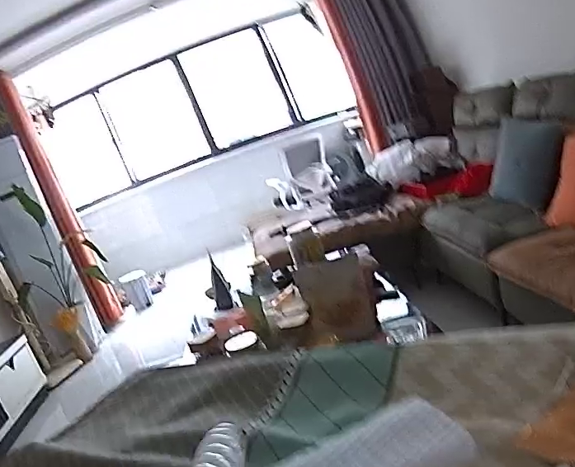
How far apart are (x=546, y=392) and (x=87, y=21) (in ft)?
12.52

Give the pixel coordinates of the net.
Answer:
(223, 464)

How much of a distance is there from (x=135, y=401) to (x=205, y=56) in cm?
481.5

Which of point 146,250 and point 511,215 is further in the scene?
point 146,250

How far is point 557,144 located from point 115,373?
255.2cm

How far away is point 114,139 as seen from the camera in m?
4.81

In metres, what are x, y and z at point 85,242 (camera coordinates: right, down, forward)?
(-1.449, 0.029, 3.488)

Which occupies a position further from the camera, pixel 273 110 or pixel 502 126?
pixel 273 110

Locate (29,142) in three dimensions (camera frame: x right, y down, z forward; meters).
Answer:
(-1.859, -0.770, 3.431)

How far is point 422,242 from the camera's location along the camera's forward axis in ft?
7.62

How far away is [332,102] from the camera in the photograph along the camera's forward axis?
16.075ft

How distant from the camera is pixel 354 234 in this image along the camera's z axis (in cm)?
230.1

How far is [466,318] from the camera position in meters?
1.94

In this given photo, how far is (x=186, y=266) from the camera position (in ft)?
15.41

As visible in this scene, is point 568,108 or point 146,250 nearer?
point 568,108

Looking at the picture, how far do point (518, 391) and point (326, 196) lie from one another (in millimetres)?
3330

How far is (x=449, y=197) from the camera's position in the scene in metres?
2.39

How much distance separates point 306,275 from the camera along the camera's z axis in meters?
1.22
